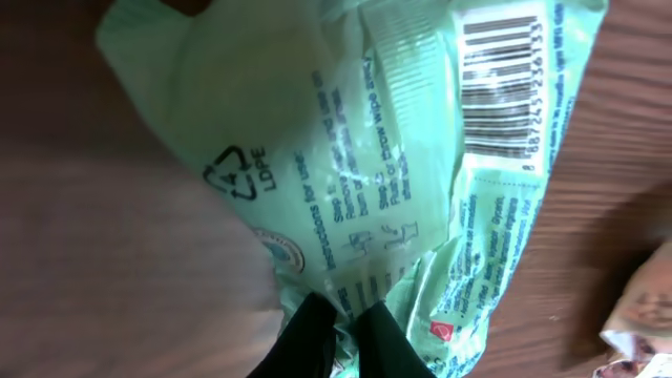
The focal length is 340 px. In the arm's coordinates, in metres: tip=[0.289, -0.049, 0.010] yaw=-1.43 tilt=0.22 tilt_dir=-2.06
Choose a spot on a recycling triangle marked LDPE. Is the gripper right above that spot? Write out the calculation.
Recycling triangle marked LDPE: at (231, 176)
Where the gripper would land: (333, 310)
Offset right in the image ≈ -0.021 m
Offset up in the image ≈ 0.042 m
Image right, in the arm's axes = (cos(yaw), sin(yaw)) = (cos(-1.43), sin(-1.43)) = (0.140, -0.990)
Image up, in the arm's axes = (-sin(yaw), cos(yaw)) = (0.990, 0.140)
Move = offset right × image right + offset up × image up = -0.021 × (0.140, -0.990) + 0.042 × (0.990, 0.140) = (0.039, 0.027) m
Goal = tip + move = (0.289, -0.049) + (0.039, 0.027) = (0.328, -0.022) m
Distance to move = √(0.039² + 0.027²) = 0.047 m
Lined up (within 0.02 m)? 0.047 ≥ 0.02, so no
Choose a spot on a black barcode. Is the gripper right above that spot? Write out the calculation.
Black barcode: at (505, 79)
Where the gripper would land: (333, 310)
Offset right in the image ≈ 0.045 m
Offset up in the image ≈ 0.058 m
Image right, in the arm's axes = (cos(yaw), sin(yaw)) = (cos(-1.43), sin(-1.43)) = (0.140, -0.990)
Image up, in the arm's axes = (-sin(yaw), cos(yaw)) = (0.990, 0.140)
Move = offset right × image right + offset up × image up = 0.045 × (0.140, -0.990) + 0.058 × (0.990, 0.140) = (0.064, -0.036) m
Goal = tip + move = (0.289, -0.049) + (0.064, -0.036) = (0.353, -0.085) m
Distance to move = √(0.064² + (-0.036)²) = 0.073 m
Lined up (within 0.02 m)? 0.073 ≥ 0.02, so no
